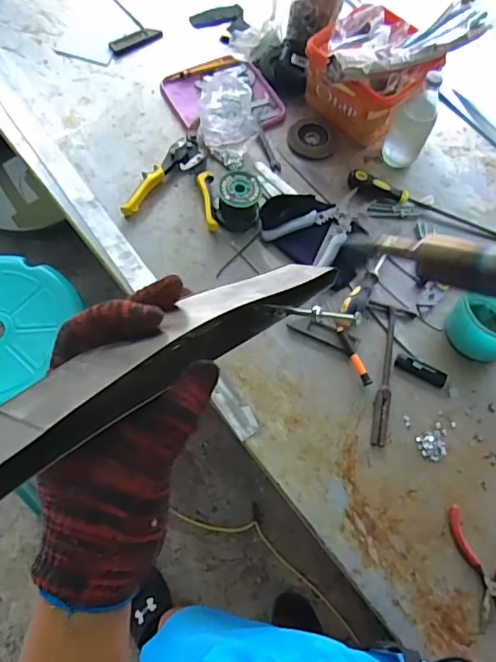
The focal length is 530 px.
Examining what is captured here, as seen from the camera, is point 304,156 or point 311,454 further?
point 304,156

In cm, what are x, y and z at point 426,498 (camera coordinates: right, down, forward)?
(24.7, 23.2, 73.0)

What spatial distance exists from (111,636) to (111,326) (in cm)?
16.3

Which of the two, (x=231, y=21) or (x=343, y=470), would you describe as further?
(x=231, y=21)

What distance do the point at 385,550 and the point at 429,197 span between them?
0.586 metres

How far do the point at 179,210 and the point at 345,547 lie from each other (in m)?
0.580

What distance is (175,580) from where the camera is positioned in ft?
4.505

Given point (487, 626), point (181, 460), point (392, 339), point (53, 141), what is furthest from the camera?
point (181, 460)

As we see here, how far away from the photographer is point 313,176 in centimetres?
92.9

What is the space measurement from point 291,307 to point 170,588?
123.9cm

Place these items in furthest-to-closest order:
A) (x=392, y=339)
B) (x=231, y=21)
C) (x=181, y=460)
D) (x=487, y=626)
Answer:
1. (x=181, y=460)
2. (x=231, y=21)
3. (x=392, y=339)
4. (x=487, y=626)

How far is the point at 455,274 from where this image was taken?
0.807 ft

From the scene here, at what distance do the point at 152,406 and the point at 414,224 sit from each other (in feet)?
2.506

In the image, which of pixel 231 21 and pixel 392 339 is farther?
pixel 231 21

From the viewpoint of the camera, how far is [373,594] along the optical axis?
2.217 ft

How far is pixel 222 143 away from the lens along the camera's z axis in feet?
3.026

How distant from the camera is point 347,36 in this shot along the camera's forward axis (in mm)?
906

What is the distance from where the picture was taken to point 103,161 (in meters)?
0.917

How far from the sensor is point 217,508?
142.1cm

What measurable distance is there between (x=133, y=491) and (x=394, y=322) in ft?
2.143

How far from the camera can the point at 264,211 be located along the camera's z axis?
34.54 inches

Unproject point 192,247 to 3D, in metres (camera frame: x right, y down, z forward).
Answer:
(-0.091, -0.136, 0.862)

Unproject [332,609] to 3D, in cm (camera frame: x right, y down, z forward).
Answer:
(21.4, 70.5, 133.3)
